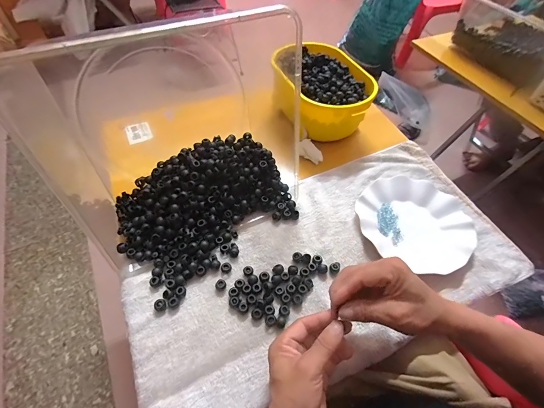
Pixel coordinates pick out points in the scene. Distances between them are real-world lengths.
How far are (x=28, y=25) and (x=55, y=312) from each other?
1492 mm

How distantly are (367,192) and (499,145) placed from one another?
120.7 centimetres

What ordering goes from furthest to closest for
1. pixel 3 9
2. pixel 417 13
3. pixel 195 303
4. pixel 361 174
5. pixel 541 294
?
1. pixel 417 13
2. pixel 3 9
3. pixel 541 294
4. pixel 361 174
5. pixel 195 303

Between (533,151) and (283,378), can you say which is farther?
(533,151)

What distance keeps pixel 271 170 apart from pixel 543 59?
762 millimetres

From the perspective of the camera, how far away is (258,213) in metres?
0.49

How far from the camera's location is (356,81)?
1.971 ft

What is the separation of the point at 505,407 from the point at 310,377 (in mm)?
309

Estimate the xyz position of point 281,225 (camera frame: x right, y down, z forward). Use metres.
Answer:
(0.017, 0.037, 0.495)

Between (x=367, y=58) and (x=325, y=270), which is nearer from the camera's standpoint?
(x=325, y=270)

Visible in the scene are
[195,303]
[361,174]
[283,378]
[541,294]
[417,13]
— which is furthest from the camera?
[417,13]

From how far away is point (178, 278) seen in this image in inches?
16.59

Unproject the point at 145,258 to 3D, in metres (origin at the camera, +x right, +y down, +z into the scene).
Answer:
(-0.187, 0.080, 0.436)

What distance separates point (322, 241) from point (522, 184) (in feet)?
4.56

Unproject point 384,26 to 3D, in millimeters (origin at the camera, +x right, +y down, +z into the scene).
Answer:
(564, -890, 1478)

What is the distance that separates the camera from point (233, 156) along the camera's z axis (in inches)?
19.35

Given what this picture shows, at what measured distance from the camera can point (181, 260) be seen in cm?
43.5

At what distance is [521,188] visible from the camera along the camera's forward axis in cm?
135.9

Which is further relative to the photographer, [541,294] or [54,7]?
[54,7]

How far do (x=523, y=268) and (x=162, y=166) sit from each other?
0.61 m

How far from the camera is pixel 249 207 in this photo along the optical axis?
0.49 m

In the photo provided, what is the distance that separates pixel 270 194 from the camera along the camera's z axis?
496 mm

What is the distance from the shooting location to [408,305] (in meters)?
0.30
